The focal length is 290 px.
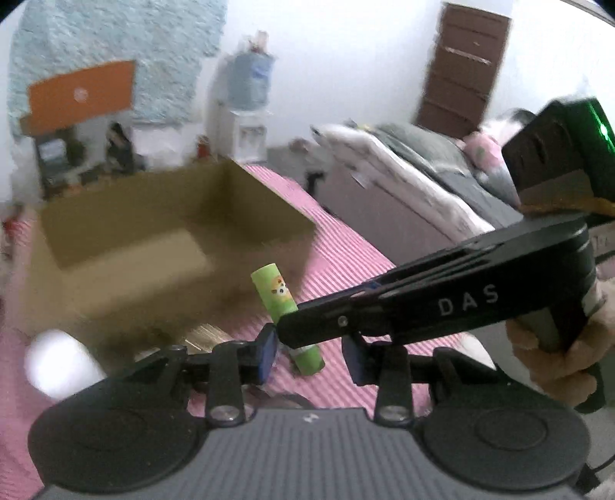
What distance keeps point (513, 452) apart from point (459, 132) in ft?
10.904

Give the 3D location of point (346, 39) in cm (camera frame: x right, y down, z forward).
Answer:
(30.9, -185.7, 184.8)

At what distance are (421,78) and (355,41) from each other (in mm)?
1119

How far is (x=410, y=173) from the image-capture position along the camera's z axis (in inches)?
26.88

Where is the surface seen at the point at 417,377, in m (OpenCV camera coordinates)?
(0.038, 0.041, 0.091)

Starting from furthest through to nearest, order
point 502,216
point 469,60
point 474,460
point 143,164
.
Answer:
point 469,60, point 143,164, point 502,216, point 474,460

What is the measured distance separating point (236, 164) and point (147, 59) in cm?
160.0

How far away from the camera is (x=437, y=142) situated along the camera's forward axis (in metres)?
0.949

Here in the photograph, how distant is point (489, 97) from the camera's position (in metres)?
2.170

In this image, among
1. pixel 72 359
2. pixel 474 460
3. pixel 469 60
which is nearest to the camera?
pixel 474 460

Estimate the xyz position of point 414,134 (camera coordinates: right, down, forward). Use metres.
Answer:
(0.378, -0.460, 0.912)

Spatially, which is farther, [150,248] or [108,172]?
[108,172]

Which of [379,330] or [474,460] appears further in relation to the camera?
[379,330]

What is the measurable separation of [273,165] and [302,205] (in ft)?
4.924

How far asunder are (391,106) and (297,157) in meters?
1.372

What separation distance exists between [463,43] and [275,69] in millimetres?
2115

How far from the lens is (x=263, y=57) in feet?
4.697

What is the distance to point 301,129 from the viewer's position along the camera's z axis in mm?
2241

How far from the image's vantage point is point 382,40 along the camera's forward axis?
2.026 m

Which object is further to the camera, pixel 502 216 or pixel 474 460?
pixel 502 216

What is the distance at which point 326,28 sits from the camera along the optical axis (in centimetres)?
170.2

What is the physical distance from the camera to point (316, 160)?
7.024 feet

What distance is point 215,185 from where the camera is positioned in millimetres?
428
